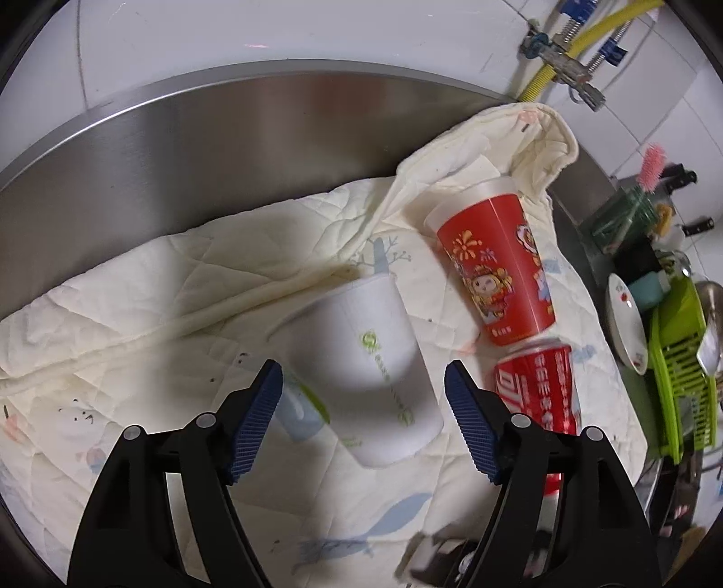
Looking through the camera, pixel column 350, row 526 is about 12.2 cm away.
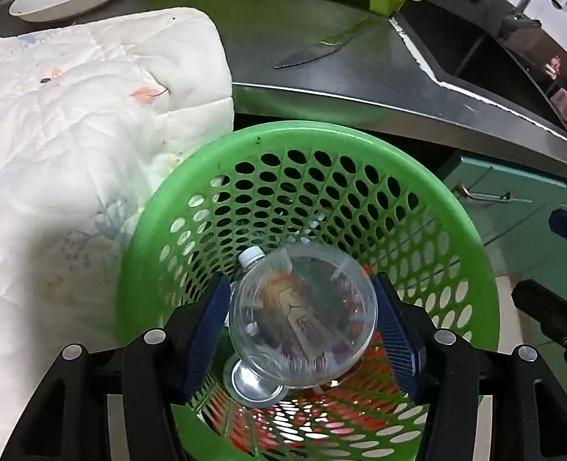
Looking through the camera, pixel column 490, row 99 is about 28.5 cm away.
